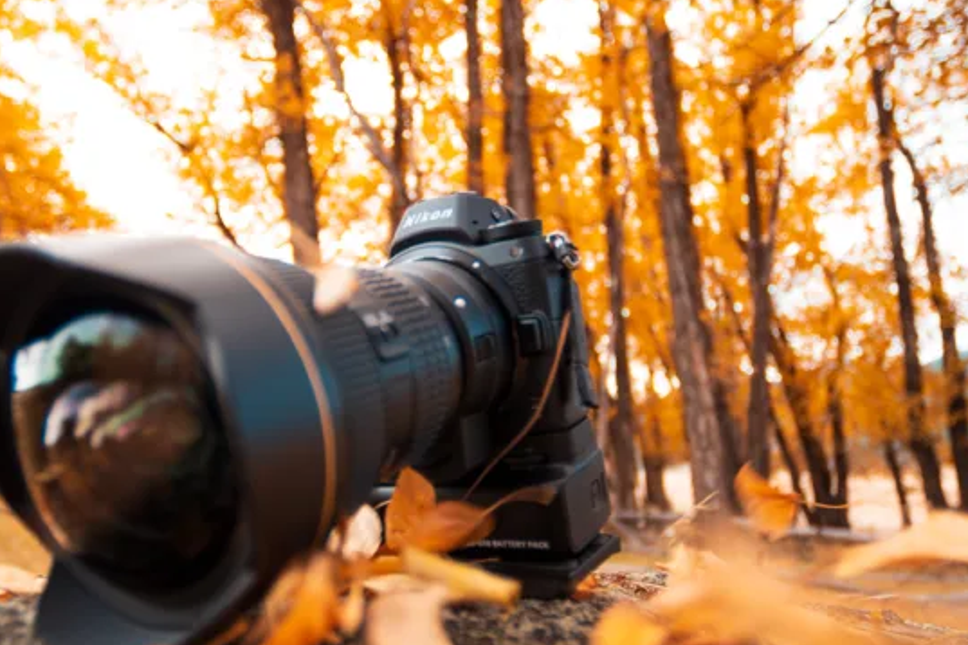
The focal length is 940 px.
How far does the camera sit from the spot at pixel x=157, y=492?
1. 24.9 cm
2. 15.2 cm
1
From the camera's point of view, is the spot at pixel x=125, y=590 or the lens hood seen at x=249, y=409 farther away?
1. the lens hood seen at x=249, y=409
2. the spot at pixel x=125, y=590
2
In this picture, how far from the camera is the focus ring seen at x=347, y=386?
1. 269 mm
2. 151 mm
1
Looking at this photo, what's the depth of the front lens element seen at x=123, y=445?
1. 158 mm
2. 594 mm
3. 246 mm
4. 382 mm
3
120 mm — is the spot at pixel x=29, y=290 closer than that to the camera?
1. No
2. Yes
1
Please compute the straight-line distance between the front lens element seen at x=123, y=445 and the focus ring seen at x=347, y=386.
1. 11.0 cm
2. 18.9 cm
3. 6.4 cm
3
